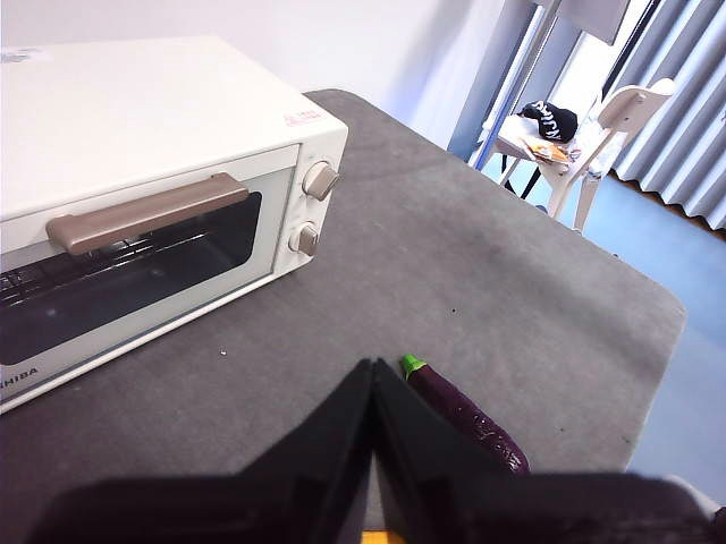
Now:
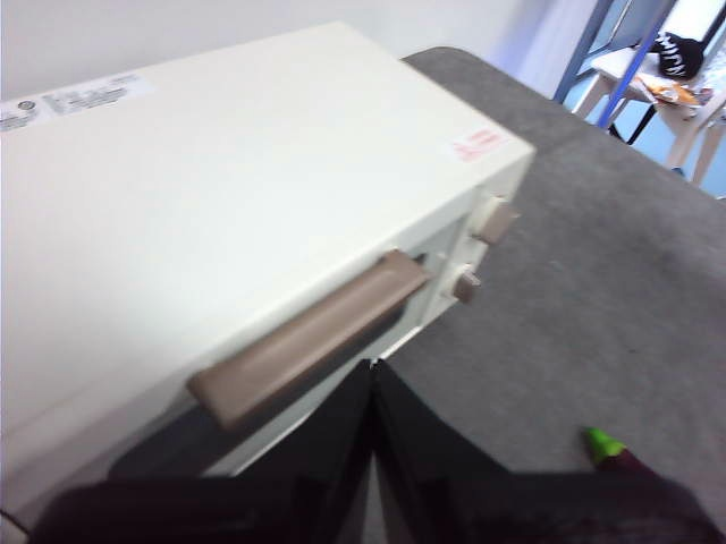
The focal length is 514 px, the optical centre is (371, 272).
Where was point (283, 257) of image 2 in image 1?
[130, 159]
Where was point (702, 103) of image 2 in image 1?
[573, 161]
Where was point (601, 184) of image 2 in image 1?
[451, 196]
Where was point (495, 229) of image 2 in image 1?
[321, 186]
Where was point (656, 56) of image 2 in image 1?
[536, 121]
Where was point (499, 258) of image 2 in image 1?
[355, 241]
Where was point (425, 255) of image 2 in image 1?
[260, 195]
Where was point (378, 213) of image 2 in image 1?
[211, 145]
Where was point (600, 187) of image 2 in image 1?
[450, 199]
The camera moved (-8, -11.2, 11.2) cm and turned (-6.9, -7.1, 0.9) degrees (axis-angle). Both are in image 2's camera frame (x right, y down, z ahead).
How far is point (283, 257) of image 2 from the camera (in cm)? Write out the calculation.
In image 1: (130, 159)
Lens distortion: small
With the camera's turn undone = (130, 159) rotated by (6.9, 7.1, -0.9) degrees = (195, 103)
Parallax in y = 103 − 257 = -154 px
Pixels from centre = 103 − 272 = -169 px
Depth = (focal length × move down − pixels from centre × move ahead) / parallax = (514 × (-11.2) − (-169) × 11.2) / (-154) = (-5756.8 − (-1892.8)) / (-154) = -3864 / (-154) = 25.1 cm
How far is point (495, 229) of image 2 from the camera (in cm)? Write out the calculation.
In image 1: (321, 186)
Lens distortion: small
With the camera's turn undone = (321, 186) rotated by (6.9, 7.1, -0.9) degrees = (383, 122)
Parallax in x = 383 − 495 = -112 px
Pixels from centre = 383 − 371 = 12 px
Depth = (focal length × move right − pixels from centre × move ahead) / parallax = (514 × (-8) − 12 × 11.2) / (-112) = (-4112 − 134.4) / (-112) = -4246.4 / (-112) = 37.9 cm
